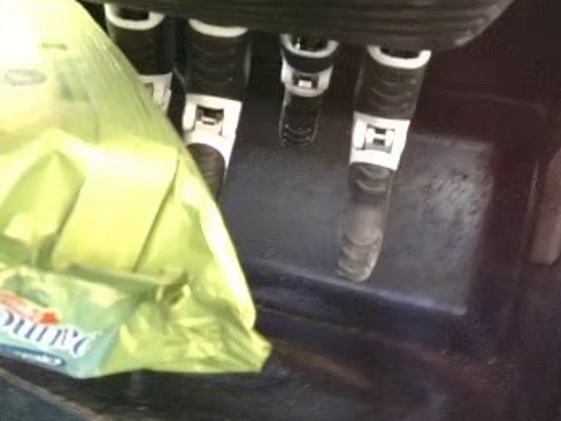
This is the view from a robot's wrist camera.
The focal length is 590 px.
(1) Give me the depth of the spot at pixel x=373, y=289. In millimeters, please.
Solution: 423
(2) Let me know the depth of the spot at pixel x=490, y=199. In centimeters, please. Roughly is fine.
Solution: 40
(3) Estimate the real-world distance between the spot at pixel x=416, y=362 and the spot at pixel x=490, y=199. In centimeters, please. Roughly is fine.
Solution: 13
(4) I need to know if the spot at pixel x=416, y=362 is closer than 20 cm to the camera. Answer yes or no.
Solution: No
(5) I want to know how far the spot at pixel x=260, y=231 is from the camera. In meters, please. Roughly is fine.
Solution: 0.46
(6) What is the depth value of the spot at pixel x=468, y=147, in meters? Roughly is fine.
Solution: 0.40
